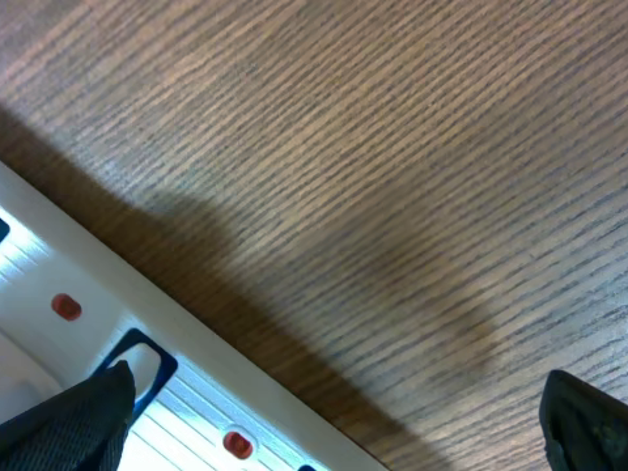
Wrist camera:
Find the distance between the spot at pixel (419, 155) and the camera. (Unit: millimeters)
Approx. 106 millimeters
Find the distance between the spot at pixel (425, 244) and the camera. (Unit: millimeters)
Approx. 108 millimeters
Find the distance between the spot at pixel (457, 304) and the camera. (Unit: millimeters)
Approx. 109 millimeters
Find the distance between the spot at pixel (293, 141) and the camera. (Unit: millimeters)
Approx. 111 millimeters
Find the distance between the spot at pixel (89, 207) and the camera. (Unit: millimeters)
Approx. 125 millimeters
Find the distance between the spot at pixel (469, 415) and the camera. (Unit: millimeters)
Approx. 113 millimeters
